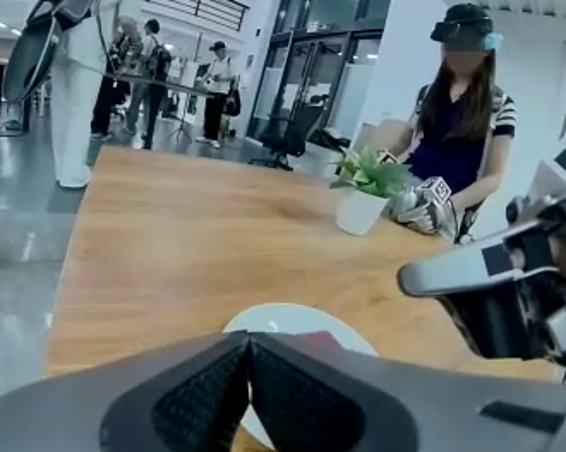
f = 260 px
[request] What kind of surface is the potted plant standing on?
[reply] It is standing on a light brown wooden tabletop.
[request] Report the depth value at the plate at column 301, row 322. Measure in metres.
[reply] 0.277 m
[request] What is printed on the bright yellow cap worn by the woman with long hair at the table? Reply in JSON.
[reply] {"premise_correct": false, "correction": "The headwear of the woman with long hair is dark, not bright yellow."}
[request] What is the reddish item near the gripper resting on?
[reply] On the white plate
[request] Would you say the person at column 462, row 113 or the spot at column 409, row 281 is farther from the camera?
[reply] the person at column 462, row 113
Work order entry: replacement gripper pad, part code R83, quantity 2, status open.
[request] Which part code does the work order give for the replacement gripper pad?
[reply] The work order gives the part code R83.
